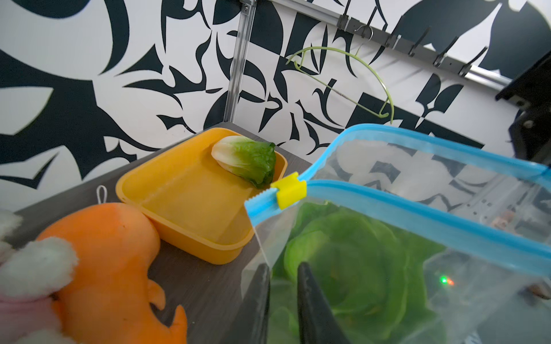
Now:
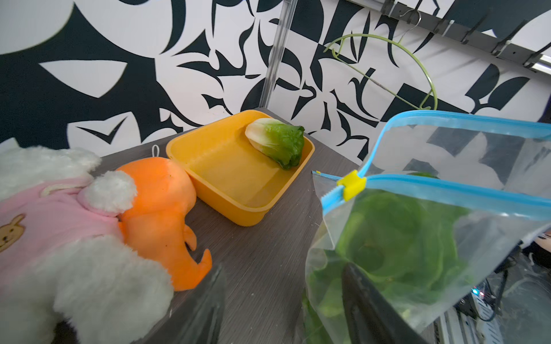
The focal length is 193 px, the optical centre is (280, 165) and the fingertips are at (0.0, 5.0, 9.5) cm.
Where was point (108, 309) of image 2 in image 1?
out of view
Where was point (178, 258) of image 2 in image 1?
[141, 331]
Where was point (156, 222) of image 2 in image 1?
[108, 290]
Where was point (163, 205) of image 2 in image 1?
[116, 267]
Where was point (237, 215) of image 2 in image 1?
[210, 254]
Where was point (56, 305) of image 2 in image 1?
out of view
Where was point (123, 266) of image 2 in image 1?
out of view
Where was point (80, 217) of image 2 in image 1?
out of view
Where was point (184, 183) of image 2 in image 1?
[143, 230]
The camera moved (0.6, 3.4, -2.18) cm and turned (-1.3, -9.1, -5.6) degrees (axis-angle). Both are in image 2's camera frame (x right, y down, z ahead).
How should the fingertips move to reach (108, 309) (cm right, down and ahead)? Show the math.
Match in image 1: out of view, so can't triangulate
Depth by eye ≈ 15.4 cm
Right of the camera ≈ -13.8 cm
Down from the camera ≈ 10.9 cm
Offset = (right, down, depth) - fingertips = (-13.8, 10.9, 15.4) - (0.0, 5.0, 9.5) = (-13.8, 5.9, 5.9) cm
Between the fingers? no
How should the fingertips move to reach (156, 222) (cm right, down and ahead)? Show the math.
Match in image 1: (108, 290)
Lens distortion: small
With the camera's turn undone = (108, 290) rotated by (1.3, 9.1, 5.6) degrees = (149, 256)
Parallax in y = 256 - 222 = 34 px
Pixels from centre = 256 - 165 = 91 px
Depth = (focal length * move down - pixels from centre * move ahead) / parallax = (193 * 3.4 - 91 * (-2.18)) / 34 = (656.2 - (-198.38)) / 34 = 854.58 / 34 = 25.1 cm
Right of the camera ≈ -16.2 cm
Down from the camera ≈ 6.9 cm
Offset = (right, down, depth) - fingertips = (-16.2, 6.9, 25.1) - (0.0, 5.0, 9.5) = (-16.2, 1.9, 15.6) cm
Between the fingers? no
